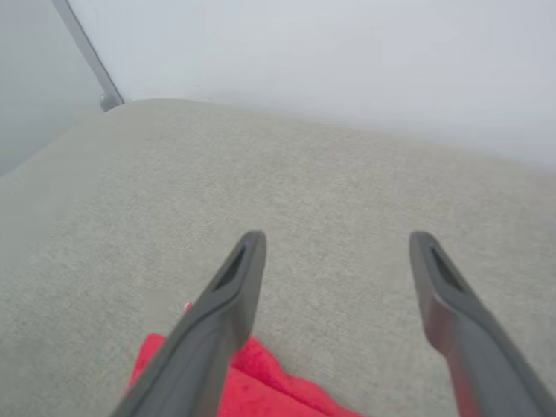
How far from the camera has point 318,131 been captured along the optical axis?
0.483 meters

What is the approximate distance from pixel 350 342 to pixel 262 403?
72 mm

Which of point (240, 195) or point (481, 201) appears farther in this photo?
point (240, 195)

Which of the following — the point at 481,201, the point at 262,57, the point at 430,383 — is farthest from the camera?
the point at 262,57

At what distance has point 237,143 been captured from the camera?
0.484 meters

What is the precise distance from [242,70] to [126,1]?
0.292m

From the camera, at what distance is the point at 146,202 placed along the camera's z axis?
0.424 metres

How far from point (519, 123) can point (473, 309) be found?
0.507 metres

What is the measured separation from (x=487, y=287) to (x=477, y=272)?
1.5cm

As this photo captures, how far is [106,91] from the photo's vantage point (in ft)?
3.419

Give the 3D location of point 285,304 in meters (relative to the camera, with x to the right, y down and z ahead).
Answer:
(0.006, 0.075, 0.284)

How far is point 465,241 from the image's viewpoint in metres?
0.288

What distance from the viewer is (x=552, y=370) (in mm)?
200

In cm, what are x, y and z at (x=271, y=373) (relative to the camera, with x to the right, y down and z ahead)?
(-0.4, 10.6, 23.2)

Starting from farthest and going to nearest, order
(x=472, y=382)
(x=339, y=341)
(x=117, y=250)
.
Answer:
(x=117, y=250) → (x=339, y=341) → (x=472, y=382)

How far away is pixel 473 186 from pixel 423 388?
0.690 feet

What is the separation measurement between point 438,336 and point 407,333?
0.597 feet

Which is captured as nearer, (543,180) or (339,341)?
(339,341)

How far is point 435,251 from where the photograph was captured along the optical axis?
91 mm

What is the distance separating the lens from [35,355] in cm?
31.7

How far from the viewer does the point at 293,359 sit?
250 millimetres

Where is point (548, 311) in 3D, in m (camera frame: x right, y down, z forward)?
(0.191, 0.073, 0.228)

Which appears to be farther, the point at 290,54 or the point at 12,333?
the point at 290,54
